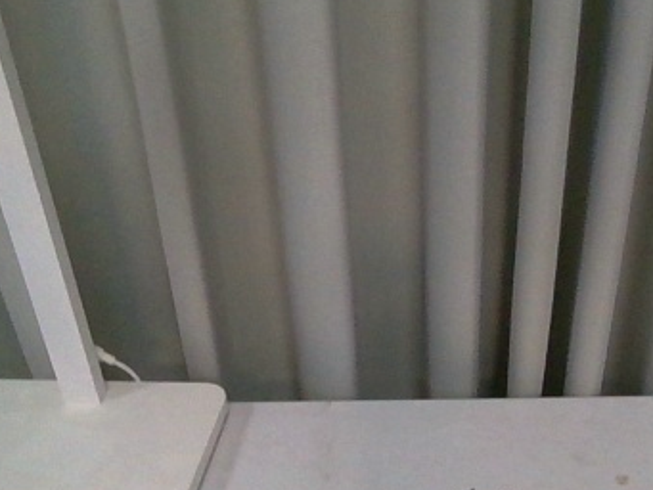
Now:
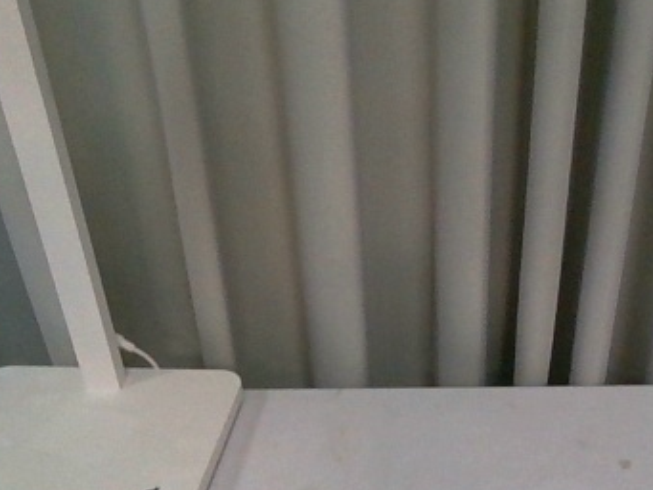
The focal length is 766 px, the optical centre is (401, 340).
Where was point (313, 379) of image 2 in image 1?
[301, 391]
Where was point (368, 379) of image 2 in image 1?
[358, 390]
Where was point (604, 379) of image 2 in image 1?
[600, 390]
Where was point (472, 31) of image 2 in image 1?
[462, 32]
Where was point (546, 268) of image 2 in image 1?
[540, 277]
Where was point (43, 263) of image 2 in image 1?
[19, 272]
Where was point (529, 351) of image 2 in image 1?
[523, 359]
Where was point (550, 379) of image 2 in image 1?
[545, 390]
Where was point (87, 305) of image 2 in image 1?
[64, 318]
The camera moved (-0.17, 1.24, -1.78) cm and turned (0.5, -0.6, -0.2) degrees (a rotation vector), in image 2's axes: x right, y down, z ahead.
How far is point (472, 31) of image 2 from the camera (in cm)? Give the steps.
Match in image 1: (462, 32)
Lens distortion: small
Without the rotation = (462, 32) rotated by (-0.5, 0.6, 0.2) degrees = (471, 40)
Parallax in y = 40 - 31 = 9 px, too small to triangulate
Depth ≈ 49.5 cm
